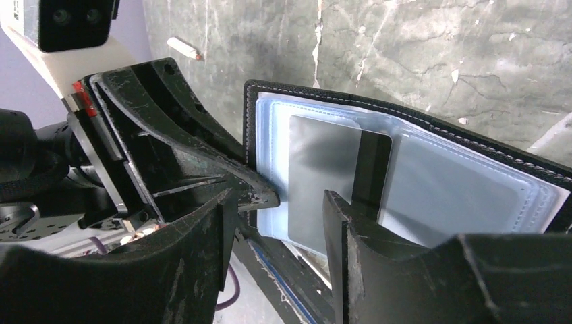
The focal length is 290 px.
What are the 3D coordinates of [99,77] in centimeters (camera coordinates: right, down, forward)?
(-10.3, -4.5, 15.6)

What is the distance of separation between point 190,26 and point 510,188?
354mm

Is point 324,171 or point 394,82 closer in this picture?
point 394,82

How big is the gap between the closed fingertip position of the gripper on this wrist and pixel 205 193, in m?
0.063

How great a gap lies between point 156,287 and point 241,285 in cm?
38.4

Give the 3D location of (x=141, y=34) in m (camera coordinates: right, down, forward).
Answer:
(-0.288, -0.242, 0.560)

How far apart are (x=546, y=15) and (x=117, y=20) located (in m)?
0.627

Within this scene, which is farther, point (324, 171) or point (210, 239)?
point (324, 171)

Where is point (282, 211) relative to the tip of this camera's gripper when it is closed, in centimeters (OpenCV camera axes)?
(0.1, 1.3, 3.2)

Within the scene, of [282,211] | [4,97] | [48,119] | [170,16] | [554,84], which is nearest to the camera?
[554,84]

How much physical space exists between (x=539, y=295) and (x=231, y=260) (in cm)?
43.5

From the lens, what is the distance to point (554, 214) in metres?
0.091

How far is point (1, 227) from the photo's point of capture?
0.765 ft

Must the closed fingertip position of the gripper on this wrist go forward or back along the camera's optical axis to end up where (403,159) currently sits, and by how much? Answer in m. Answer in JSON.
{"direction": "back", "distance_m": 0.019}

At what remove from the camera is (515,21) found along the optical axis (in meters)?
0.093

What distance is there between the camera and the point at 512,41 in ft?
0.310

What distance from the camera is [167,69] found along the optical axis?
0.196m

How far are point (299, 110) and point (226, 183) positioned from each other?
0.066 meters

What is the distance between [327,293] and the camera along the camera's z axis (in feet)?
0.766

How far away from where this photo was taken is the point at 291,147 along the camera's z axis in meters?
0.162

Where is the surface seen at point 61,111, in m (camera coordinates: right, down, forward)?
(-0.428, -0.092, 0.539)

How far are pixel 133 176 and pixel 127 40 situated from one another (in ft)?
1.602

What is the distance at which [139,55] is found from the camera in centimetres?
57.5

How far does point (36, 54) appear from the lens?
0.508 feet

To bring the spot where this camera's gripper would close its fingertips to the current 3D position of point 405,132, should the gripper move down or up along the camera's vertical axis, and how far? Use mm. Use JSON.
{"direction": "up", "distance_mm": 31}

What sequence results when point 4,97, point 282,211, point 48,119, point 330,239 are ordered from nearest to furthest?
point 330,239
point 282,211
point 4,97
point 48,119

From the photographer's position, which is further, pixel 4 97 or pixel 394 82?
pixel 4 97
